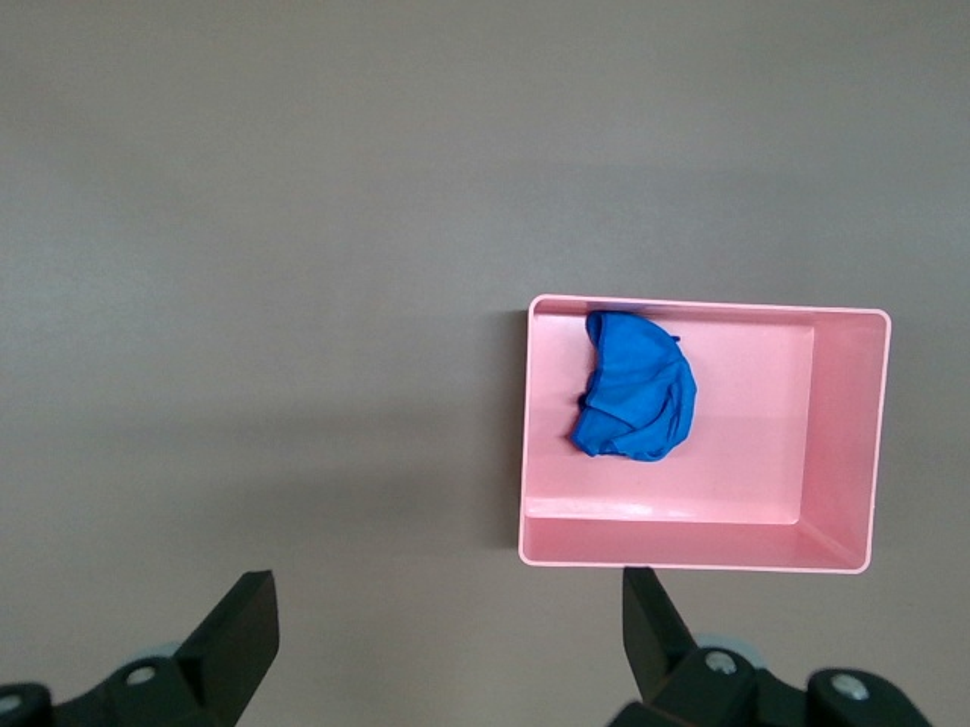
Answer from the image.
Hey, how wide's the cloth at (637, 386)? 108 mm
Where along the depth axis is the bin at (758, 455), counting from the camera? 626 mm
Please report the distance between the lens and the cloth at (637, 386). 581 mm
